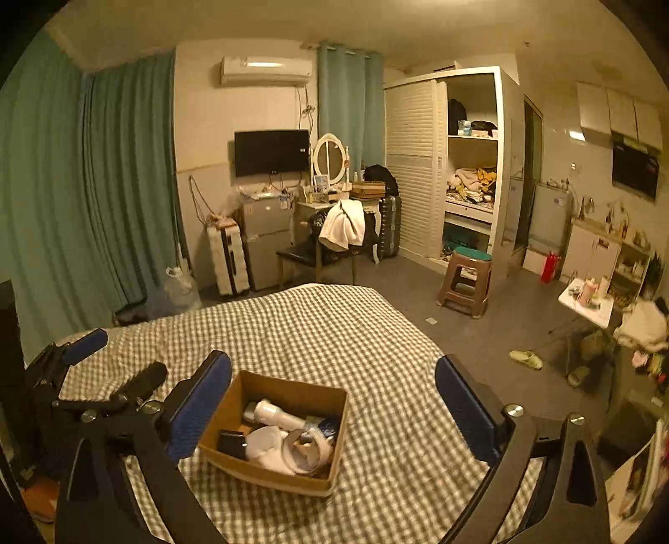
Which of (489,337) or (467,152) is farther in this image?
(467,152)

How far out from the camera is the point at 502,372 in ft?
4.269

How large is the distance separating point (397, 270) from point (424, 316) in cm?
83.7

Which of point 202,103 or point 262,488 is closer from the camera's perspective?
point 262,488

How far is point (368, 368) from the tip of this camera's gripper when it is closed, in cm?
51.1

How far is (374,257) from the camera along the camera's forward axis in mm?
2827

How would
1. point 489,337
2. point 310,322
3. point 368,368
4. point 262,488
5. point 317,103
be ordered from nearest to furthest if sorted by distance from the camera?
point 262,488, point 368,368, point 310,322, point 489,337, point 317,103

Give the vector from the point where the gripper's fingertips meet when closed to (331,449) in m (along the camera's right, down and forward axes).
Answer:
(-0.006, 0.257, 0.253)

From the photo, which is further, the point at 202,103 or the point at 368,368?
the point at 202,103

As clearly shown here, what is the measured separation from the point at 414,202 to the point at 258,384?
2.684m

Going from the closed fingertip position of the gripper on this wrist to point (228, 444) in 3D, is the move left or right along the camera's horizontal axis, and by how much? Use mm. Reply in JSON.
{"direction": "left", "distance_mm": 183}

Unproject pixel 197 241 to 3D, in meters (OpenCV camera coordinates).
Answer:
(-1.324, -0.382, 2.220)

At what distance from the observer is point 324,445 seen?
36.6cm

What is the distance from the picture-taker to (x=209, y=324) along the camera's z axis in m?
0.690

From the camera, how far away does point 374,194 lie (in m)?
2.502

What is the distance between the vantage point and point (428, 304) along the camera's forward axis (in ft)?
6.788

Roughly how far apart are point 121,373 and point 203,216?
2007 millimetres

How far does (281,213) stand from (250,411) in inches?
78.17

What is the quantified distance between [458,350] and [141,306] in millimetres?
2747

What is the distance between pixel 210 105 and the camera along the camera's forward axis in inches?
70.46

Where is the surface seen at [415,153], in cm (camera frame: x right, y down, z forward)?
(87.8, -138.5, 245.6)

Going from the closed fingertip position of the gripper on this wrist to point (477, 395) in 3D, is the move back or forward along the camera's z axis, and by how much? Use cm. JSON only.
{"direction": "back", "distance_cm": 5.4}

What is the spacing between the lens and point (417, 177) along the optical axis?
256.1 centimetres

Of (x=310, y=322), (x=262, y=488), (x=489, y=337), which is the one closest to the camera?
(x=262, y=488)

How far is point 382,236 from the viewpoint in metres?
2.835

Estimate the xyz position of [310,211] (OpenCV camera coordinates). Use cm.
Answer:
(-21.9, -65.3, 234.0)

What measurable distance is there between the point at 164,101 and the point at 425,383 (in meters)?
2.775
